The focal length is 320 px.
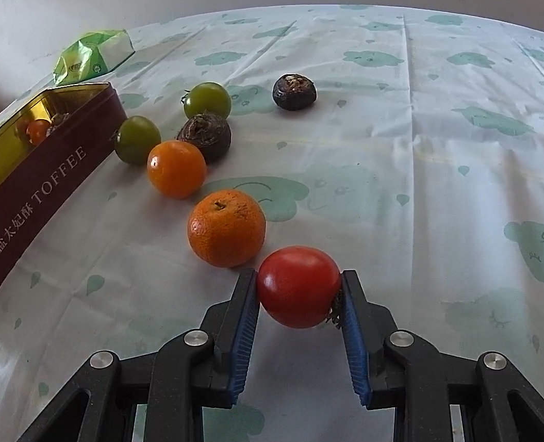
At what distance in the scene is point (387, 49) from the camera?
1.007 ft

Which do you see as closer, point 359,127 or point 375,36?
point 359,127

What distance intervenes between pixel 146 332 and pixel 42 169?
0.156 metres

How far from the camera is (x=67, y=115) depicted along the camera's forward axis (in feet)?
0.937

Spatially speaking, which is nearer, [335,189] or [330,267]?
[330,267]

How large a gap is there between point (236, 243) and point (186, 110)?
0.461ft

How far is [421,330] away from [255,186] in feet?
0.408

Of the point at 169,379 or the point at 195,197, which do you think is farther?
the point at 195,197

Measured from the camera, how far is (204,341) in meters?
0.082

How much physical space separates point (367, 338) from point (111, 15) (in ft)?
4.149

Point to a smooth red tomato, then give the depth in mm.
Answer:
[298, 287], 105 mm

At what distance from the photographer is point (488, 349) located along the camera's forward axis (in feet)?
0.340

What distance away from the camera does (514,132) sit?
18.4cm

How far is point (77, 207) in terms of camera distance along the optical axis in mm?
211

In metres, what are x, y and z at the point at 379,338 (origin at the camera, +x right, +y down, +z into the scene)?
(0.029, 0.033, 0.079)

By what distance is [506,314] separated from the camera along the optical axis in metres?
0.110

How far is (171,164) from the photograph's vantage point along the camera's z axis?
17.7 cm

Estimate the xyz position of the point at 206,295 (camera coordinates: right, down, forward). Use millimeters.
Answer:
(-32, 36, 149)

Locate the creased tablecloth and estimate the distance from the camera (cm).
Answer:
[475, 177], 16.5 cm
